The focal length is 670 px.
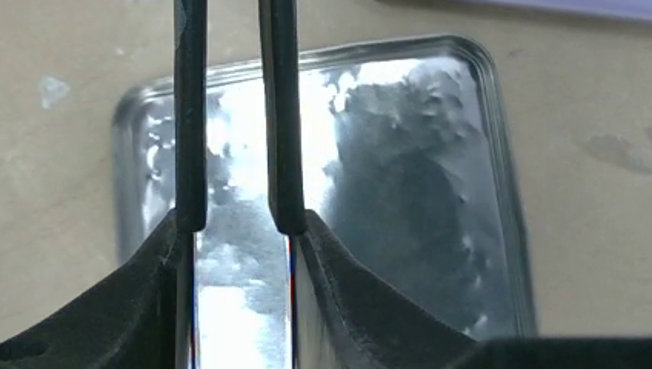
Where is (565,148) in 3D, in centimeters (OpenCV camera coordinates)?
(11.0, -1.7, 32.4)

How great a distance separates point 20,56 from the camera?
33.9cm

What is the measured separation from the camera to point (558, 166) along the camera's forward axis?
12.75 inches

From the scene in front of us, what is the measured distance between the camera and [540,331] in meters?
0.318

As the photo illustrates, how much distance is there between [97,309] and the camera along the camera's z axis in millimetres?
87

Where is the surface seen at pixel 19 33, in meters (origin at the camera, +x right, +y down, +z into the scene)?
(-0.165, -0.081, 0.340)

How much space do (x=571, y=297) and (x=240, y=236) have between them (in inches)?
6.09

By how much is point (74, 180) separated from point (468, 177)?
196 mm

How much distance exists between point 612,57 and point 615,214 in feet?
0.240

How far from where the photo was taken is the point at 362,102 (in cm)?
32.4

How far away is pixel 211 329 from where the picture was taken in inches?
12.64

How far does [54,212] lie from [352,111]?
0.527 ft

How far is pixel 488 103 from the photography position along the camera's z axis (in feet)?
1.053

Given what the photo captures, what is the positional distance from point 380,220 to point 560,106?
0.100 metres

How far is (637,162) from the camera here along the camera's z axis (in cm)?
32.2

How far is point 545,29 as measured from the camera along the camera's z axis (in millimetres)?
328

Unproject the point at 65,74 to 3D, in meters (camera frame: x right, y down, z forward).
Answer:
(-0.138, -0.058, 0.337)

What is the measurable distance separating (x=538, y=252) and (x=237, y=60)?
6.70 inches
